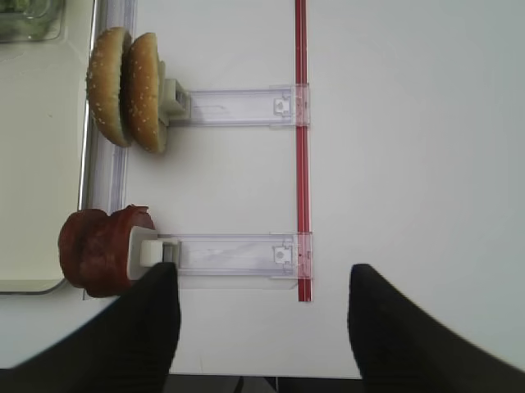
Query: So is the meat patties at (99, 250) left of the fingers, or right of them?
Result: Confirmed: left.
Query: How far ahead of the fingertips, along the gripper's axis, is the meat patties at (99, 250)?
Result: Roughly 0.151 m.
